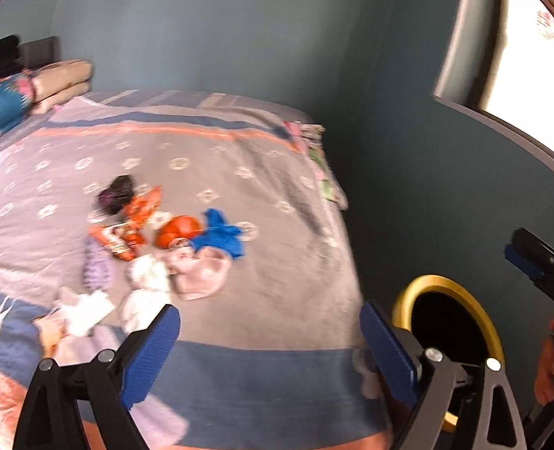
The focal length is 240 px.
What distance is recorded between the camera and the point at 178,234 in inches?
14.07

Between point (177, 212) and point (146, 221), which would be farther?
point (177, 212)

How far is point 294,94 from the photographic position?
1.477 meters

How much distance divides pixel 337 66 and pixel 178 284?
64.32 inches

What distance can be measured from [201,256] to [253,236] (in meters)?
0.111

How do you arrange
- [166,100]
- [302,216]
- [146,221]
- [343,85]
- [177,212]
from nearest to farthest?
1. [146,221]
2. [177,212]
3. [302,216]
4. [166,100]
5. [343,85]

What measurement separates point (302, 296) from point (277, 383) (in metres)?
0.139

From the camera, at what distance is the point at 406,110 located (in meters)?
0.921

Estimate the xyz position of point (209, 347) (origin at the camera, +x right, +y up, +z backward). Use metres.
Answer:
(-0.079, -0.143, -0.250)

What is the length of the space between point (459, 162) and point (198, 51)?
1625 millimetres

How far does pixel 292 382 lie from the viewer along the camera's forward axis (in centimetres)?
23.7

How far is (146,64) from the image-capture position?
128.5 centimetres

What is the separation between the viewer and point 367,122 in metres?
1.347

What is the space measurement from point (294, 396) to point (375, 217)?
1.004 metres

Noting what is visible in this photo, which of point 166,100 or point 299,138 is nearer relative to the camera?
point 299,138

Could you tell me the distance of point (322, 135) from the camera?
165.5cm

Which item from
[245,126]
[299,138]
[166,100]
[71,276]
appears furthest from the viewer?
[166,100]

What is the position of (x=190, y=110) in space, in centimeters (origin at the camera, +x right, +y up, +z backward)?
(-31.8, 43.6, -79.5)

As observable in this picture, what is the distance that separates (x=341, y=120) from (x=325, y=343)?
5.315 ft

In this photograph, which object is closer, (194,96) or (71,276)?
(71,276)

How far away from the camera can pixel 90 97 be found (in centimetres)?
111.4

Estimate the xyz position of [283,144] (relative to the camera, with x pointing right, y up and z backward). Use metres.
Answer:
(0.020, 0.244, -0.704)

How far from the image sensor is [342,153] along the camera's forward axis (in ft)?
5.670
